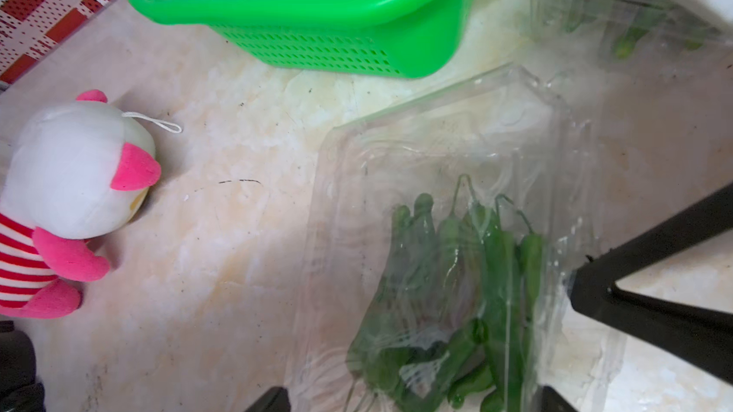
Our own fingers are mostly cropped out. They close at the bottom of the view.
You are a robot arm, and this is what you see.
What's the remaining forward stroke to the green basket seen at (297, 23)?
11.8 centimeters.
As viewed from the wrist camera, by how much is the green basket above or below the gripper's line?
Roughly 11.3 centimeters up.
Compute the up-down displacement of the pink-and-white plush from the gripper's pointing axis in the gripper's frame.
The pink-and-white plush is 2.7 centimeters up.
